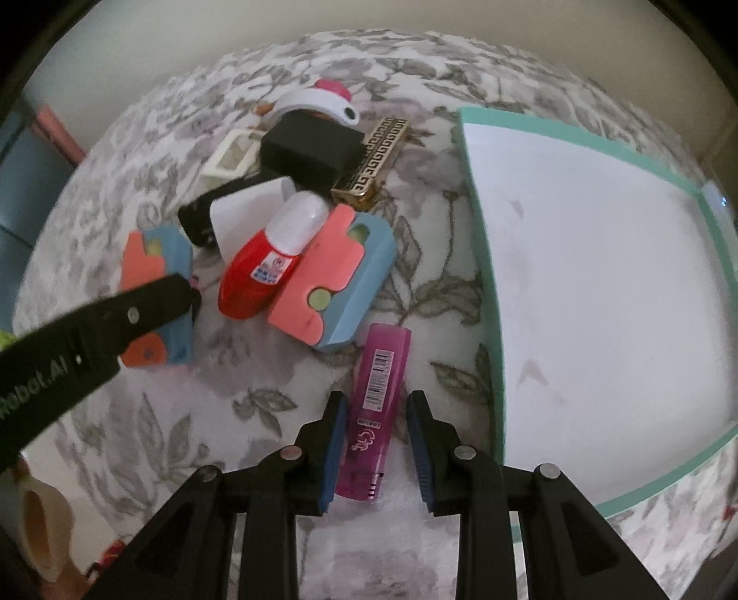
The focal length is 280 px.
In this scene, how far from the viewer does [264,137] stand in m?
0.125

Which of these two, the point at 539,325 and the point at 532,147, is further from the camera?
the point at 532,147

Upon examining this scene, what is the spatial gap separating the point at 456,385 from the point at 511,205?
110 millimetres

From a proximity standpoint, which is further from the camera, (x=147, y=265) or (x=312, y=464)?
(x=147, y=265)

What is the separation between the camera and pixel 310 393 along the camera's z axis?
0.131 m

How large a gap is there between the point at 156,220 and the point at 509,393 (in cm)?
28.3

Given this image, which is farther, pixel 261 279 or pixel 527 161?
pixel 527 161

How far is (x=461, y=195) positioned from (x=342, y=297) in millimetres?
98

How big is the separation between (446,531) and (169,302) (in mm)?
160

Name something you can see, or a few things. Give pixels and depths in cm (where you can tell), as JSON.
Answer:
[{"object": "pink lighter", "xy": [385, 355], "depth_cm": 12.2}, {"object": "teal tray", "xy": [489, 285]}, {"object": "gold patterned lighter", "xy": [373, 161], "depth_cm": 14.6}, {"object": "red bottle", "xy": [267, 267], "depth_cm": 11.4}]

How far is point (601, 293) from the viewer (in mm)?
124

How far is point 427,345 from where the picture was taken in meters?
0.131

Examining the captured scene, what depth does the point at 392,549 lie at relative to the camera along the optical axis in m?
0.106

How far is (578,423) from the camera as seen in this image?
110mm

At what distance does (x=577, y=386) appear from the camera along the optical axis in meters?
0.115

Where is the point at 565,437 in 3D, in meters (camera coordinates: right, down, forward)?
(0.095, 0.056, 0.110)

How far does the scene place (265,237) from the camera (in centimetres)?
10.8

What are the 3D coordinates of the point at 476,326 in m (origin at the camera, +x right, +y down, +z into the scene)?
(0.049, 0.001, 0.131)
